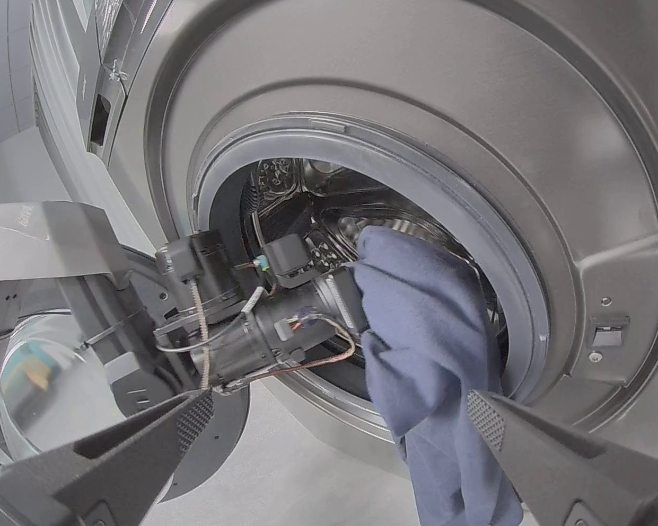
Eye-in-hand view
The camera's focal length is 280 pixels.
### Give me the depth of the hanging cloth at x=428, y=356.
About 16 centimetres.

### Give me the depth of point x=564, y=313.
About 11 centimetres.

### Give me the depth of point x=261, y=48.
About 12 centimetres.

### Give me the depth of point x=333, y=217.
About 57 centimetres.

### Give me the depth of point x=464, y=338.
About 15 centimetres.

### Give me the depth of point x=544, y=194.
About 9 centimetres.

